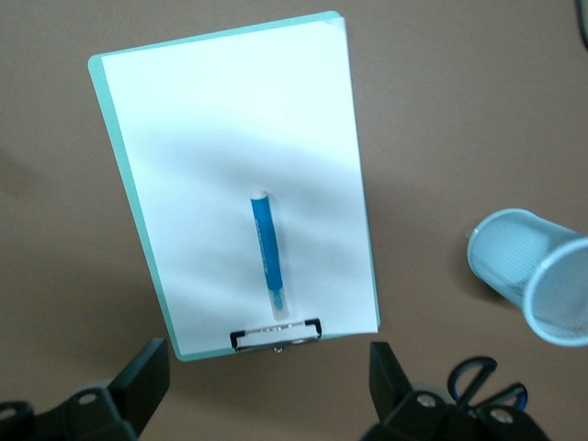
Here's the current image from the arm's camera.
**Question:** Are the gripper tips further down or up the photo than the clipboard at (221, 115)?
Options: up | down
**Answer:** down

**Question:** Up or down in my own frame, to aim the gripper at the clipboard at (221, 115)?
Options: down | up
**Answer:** up

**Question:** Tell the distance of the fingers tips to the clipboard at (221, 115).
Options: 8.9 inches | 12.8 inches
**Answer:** 8.9 inches

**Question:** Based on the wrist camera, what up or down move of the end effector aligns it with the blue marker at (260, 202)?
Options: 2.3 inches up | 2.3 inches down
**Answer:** 2.3 inches up

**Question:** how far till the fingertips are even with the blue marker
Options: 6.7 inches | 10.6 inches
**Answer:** 6.7 inches

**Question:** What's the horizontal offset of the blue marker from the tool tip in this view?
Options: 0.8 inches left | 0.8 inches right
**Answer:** 0.8 inches left

